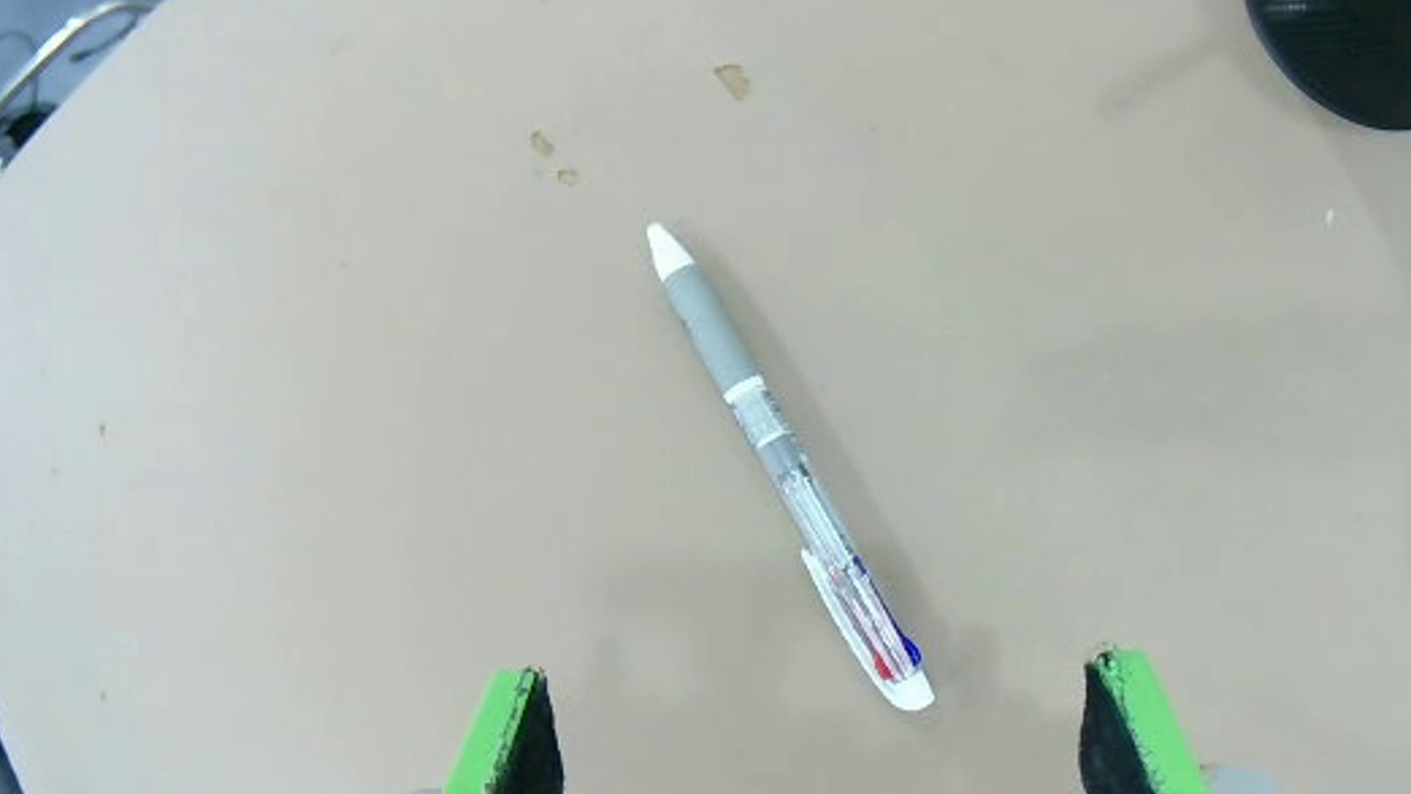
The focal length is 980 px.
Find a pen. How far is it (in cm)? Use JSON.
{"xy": [886, 654], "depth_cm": 23.4}
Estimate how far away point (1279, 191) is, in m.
0.240
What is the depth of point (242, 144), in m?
0.287
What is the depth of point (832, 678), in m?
0.243
